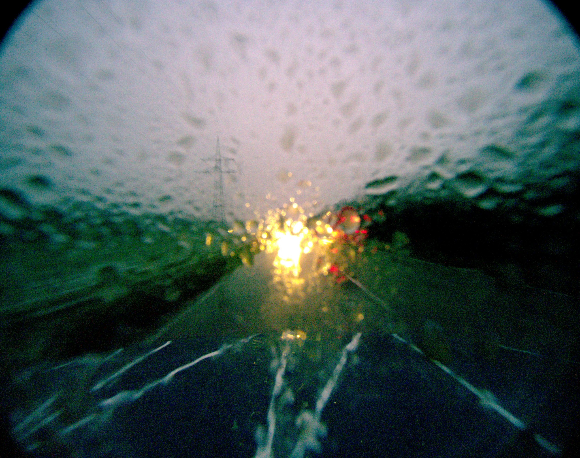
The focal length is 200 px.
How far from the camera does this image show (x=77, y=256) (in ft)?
87.6

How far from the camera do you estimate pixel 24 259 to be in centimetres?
2396

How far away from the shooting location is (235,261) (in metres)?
10.7

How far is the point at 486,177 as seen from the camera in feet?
53.0

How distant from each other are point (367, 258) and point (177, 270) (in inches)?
528

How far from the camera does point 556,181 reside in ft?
36.8

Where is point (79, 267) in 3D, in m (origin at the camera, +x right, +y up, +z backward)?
(-18.60, -3.20, -17.85)

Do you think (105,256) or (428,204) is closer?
(428,204)

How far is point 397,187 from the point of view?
20656mm

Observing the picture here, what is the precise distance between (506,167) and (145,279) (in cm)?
2308

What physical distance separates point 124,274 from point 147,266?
3.13m

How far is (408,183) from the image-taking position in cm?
1814

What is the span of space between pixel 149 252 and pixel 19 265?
11282 millimetres

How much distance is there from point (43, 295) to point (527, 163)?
26.7 metres

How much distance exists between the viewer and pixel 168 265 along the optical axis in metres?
17.6

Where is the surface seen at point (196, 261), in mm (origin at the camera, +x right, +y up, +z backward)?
(-9121, -2887, -19572)

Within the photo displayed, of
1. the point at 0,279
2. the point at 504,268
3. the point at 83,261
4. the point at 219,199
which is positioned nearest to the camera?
the point at 504,268

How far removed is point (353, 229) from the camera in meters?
11.2

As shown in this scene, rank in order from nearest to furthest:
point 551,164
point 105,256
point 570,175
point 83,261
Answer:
1. point 570,175
2. point 551,164
3. point 83,261
4. point 105,256

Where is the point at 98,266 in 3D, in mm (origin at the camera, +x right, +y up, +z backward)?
(-17206, -3154, -18168)

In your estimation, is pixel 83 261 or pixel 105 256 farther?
pixel 105 256

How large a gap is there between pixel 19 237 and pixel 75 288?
302 feet

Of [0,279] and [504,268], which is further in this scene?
[0,279]
